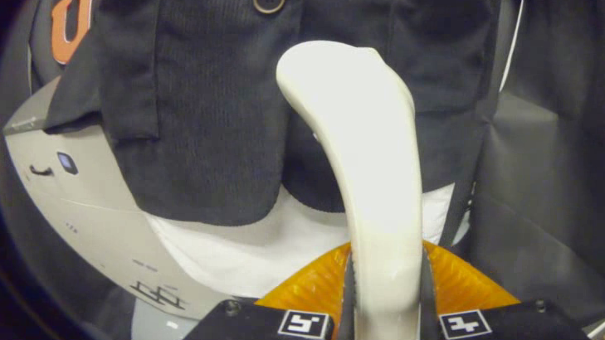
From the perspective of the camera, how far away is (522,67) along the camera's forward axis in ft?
1.590

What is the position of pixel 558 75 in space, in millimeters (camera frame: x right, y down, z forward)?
(591, -249, 375)

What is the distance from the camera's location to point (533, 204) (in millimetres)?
526

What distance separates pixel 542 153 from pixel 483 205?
0.971 feet

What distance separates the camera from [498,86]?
0.586 meters

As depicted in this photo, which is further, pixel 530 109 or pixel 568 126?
pixel 530 109

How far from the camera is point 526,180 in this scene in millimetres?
543

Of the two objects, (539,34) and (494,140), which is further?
(494,140)

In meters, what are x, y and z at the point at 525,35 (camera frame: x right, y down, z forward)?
(0.568, -0.413, 0.433)

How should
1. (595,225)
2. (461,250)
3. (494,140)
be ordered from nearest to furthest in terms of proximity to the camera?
(595,225), (494,140), (461,250)

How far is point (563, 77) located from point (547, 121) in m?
0.145

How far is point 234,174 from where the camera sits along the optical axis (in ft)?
0.588

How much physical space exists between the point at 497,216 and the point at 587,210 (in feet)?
1.054

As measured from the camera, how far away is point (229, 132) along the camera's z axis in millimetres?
166

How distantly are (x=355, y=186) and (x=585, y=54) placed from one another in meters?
0.650

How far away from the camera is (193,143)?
0.558 ft

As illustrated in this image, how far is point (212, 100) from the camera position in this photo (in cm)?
15.8

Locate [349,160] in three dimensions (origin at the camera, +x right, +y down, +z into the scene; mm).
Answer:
(20, -5, 113)

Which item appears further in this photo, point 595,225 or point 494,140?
point 494,140

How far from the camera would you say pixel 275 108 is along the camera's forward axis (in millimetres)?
161

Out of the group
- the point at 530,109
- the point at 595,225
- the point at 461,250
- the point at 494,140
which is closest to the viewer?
the point at 595,225

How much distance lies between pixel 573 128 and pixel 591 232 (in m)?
0.312

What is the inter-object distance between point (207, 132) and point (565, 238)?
79.3 centimetres
